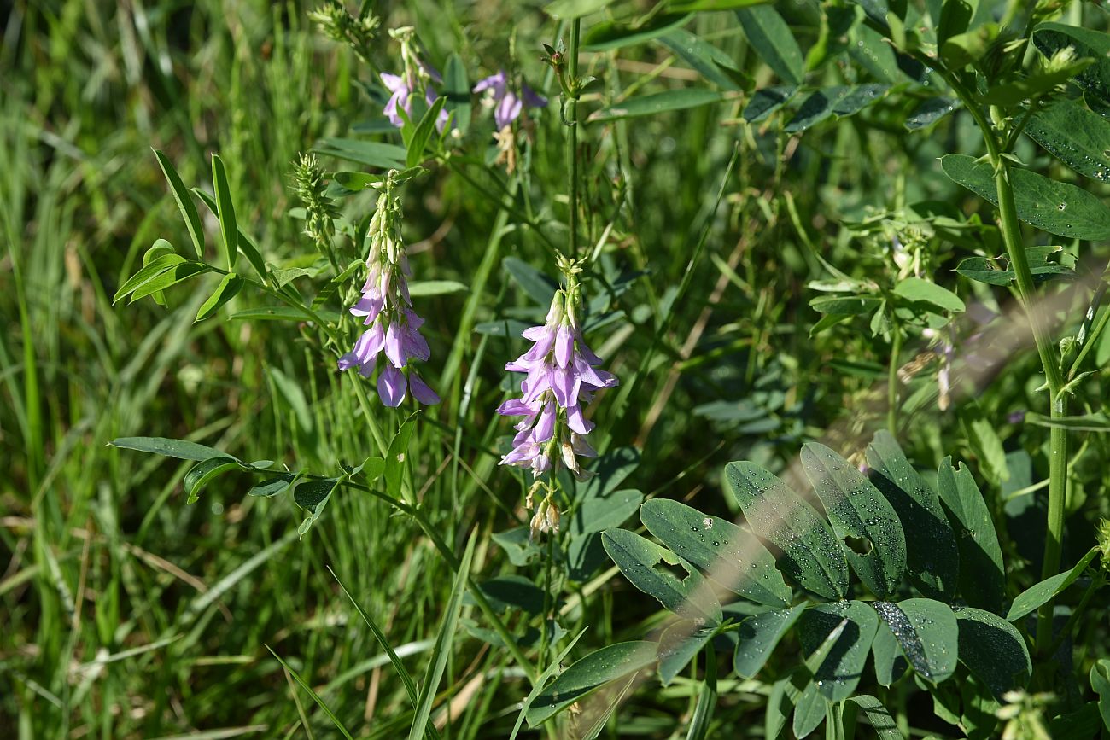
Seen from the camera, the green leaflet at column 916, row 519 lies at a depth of thirty-nine centimetres.
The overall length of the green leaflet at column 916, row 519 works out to five centimetres.
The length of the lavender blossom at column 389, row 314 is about six centimetres.
